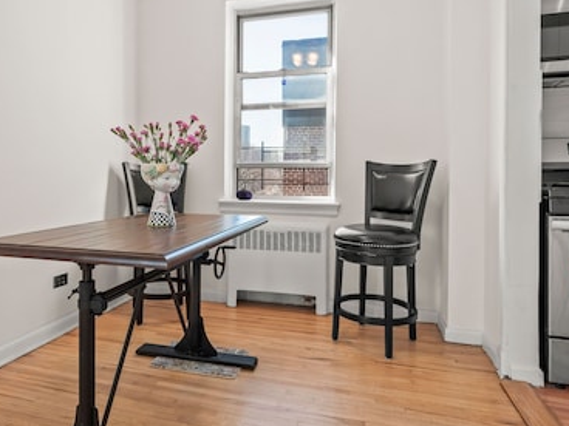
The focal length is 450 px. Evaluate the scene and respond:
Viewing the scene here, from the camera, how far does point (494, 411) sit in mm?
2234

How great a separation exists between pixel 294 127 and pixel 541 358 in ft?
7.82

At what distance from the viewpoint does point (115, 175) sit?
12.0ft

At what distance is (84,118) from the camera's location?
321 cm

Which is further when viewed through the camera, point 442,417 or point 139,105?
point 139,105

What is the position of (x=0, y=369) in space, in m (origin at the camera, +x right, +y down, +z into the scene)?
(-1.59, 0.88, 2.40)

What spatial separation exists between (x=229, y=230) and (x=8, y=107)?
164 cm

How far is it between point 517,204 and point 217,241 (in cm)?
170

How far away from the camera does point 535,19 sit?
249cm

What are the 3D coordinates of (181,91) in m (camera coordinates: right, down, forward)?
(-0.92, -1.08, 3.87)

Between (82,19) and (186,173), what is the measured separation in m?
1.47

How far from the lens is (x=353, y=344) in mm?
2983

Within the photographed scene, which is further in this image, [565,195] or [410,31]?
[410,31]

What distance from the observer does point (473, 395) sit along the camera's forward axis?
2384 millimetres

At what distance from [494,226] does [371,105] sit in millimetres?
1287

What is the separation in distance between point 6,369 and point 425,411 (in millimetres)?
2201

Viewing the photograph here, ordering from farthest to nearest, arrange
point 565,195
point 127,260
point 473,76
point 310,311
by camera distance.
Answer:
point 310,311 > point 473,76 > point 565,195 > point 127,260

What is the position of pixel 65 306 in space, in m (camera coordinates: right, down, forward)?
(-1.54, 0.65, 3.04)

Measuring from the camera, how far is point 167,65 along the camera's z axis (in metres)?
3.89

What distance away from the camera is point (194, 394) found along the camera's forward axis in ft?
7.31

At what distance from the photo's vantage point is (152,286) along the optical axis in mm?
3848

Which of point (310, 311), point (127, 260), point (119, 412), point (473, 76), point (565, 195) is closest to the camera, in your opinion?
point (127, 260)
